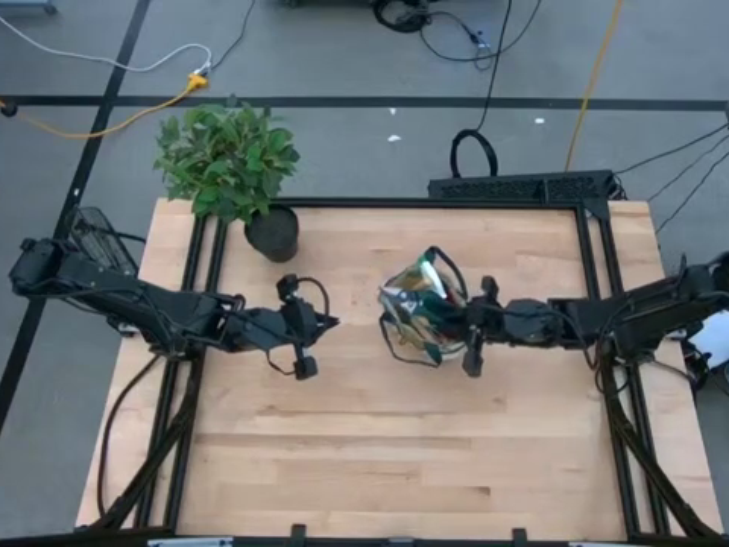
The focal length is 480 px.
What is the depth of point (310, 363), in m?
0.81
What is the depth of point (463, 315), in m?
0.88
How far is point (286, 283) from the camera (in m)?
0.84
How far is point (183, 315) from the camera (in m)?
0.73
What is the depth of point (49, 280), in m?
0.69
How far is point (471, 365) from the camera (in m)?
0.80
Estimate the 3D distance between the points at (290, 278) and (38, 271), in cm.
36.9
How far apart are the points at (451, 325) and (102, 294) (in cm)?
55.9
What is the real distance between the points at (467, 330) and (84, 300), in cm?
63.5
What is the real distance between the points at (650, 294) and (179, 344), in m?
0.82
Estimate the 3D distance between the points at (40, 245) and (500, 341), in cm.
73.9
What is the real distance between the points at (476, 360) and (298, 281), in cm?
33.4
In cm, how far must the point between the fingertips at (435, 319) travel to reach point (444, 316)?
2.1
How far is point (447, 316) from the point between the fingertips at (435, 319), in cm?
2.6
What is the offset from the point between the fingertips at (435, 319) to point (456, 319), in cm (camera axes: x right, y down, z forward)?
3.9, -0.1, -0.8
